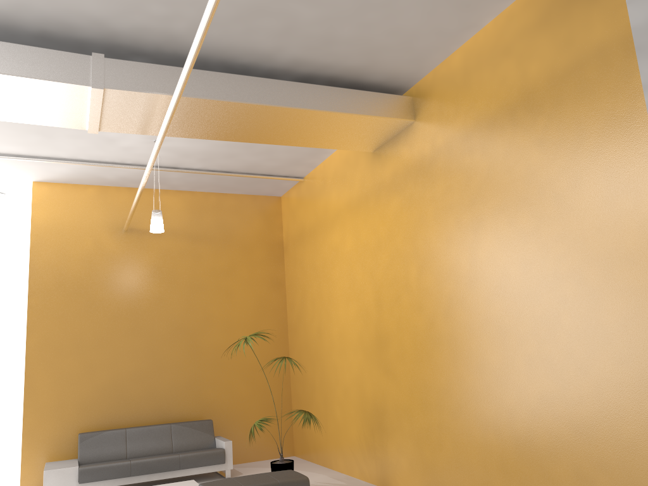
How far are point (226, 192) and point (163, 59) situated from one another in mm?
4410

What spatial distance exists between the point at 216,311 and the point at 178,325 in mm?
659

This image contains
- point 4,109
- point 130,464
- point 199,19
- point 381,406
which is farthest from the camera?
point 130,464

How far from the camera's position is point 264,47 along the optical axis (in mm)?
5346

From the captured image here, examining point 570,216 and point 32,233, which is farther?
point 32,233

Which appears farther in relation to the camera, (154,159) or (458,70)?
(154,159)

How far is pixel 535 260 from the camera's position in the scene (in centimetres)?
460

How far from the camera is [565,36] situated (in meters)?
4.37

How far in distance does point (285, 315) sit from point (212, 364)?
151 cm

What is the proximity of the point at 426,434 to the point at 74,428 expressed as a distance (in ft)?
17.2

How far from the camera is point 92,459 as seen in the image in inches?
303

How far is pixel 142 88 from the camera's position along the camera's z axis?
16.6 ft

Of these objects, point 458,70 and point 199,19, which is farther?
point 458,70

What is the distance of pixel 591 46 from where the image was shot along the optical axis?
415 centimetres

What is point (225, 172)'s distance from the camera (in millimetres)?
8721

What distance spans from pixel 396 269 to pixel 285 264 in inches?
146

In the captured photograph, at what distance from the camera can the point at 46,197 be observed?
863 centimetres

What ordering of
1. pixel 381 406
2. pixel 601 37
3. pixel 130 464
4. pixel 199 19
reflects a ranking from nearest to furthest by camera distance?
pixel 601 37 → pixel 199 19 → pixel 381 406 → pixel 130 464

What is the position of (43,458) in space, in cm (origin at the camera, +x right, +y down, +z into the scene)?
(-395, 303, 790)

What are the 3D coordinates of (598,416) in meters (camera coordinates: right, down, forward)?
(1.97, 1.24, 4.02)

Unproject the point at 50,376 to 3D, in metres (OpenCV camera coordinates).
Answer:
(-3.97, 1.93, 8.15)

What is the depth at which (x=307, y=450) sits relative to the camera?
8.86m

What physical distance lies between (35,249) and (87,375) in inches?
80.7
